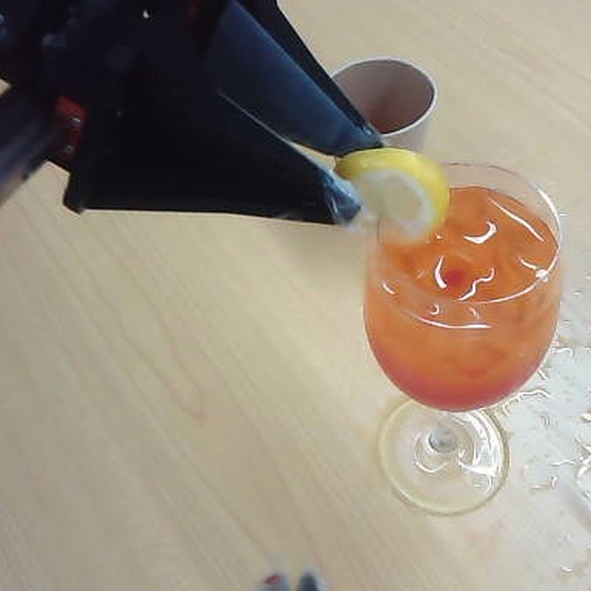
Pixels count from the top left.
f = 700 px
Q1. Width across the lemon slice near (400, 185), please. Report lengths in mm. Roughly is fine.
A1. 27

Q2. What does the lemon slice near (400, 185) measure lengthwise in mm? Roughly is fine.
A2. 38

Q3. Guess how far the paper cup near (390, 90) is from the lens. Report lengths in mm. Roughly is fine.
A3. 474

